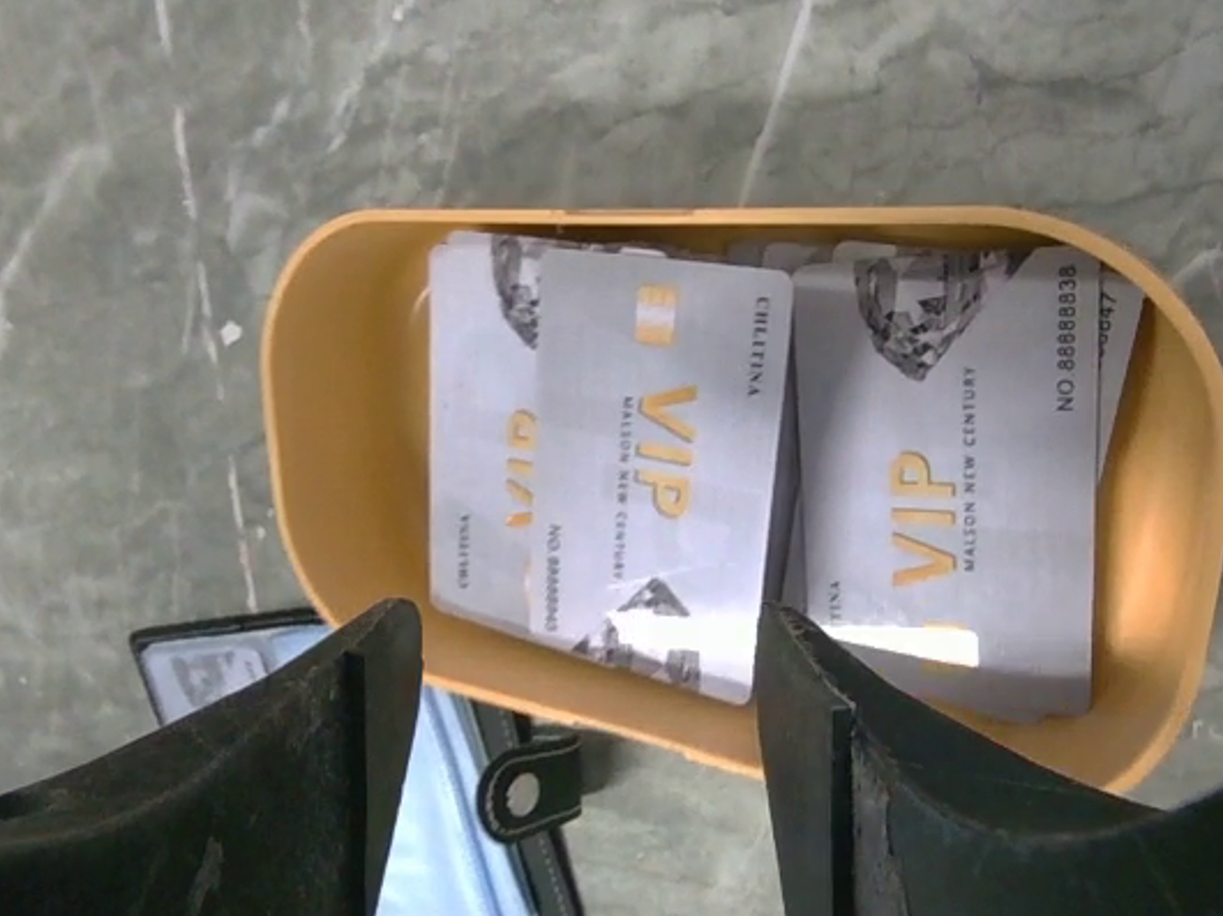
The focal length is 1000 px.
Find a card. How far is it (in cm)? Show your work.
Pixel: (665, 351)
Endpoints: (637, 672), (669, 260)
Size in pixels = √((669 − 637)² + (672 − 260)²) = 413 px
Actual size ≈ 8.5 cm
Depth = focal length × actual size ÷ size in pixels = 1000 × 8.5 ÷ 413 = 20.6 cm
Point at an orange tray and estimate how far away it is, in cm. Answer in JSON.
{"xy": [344, 351], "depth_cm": 23.1}
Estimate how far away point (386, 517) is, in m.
0.252
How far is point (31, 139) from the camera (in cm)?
31.4
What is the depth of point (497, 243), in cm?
20.5
